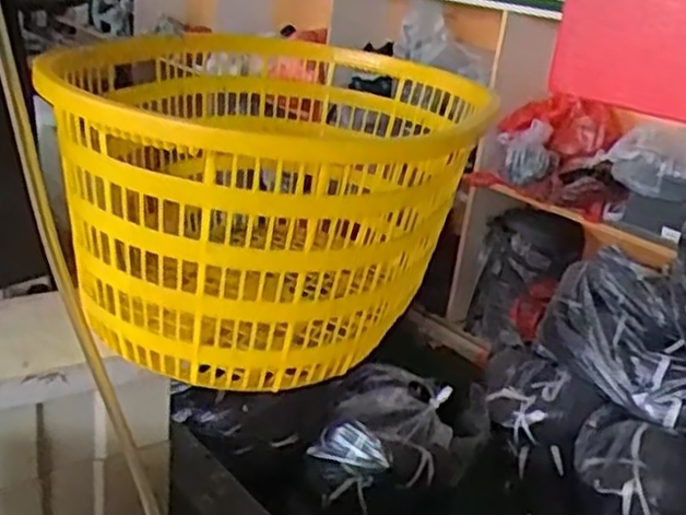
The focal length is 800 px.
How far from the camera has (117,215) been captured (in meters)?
0.771

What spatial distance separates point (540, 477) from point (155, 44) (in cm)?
134.8

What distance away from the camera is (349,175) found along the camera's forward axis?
74.0cm

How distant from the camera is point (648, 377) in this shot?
186.6 centimetres

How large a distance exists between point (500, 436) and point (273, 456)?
0.549m

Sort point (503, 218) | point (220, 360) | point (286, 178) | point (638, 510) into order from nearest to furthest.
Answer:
1. point (286, 178)
2. point (220, 360)
3. point (638, 510)
4. point (503, 218)

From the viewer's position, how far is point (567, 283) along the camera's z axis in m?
2.068

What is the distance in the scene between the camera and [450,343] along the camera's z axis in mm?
2785

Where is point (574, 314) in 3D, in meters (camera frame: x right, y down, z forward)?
(0.577, 0.142, 2.019)

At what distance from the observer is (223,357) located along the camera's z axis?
815 millimetres

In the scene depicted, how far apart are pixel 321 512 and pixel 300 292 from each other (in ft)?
3.688

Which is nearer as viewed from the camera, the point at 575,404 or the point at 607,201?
the point at 575,404

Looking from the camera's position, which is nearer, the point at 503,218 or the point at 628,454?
the point at 628,454

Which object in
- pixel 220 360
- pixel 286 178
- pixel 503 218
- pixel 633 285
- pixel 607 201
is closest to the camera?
pixel 286 178

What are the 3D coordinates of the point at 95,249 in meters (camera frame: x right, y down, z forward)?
(-0.255, -0.008, 0.819)

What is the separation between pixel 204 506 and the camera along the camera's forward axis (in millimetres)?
1555

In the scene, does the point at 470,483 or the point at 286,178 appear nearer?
the point at 286,178

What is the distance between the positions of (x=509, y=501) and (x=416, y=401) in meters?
0.324

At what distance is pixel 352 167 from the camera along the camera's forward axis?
2.410 feet

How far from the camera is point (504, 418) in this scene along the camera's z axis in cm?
194.6

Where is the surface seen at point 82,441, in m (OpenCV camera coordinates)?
(-0.337, 0.237, 1.021)

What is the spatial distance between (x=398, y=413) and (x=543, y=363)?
38.8 cm

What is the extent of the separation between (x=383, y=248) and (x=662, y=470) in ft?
3.873
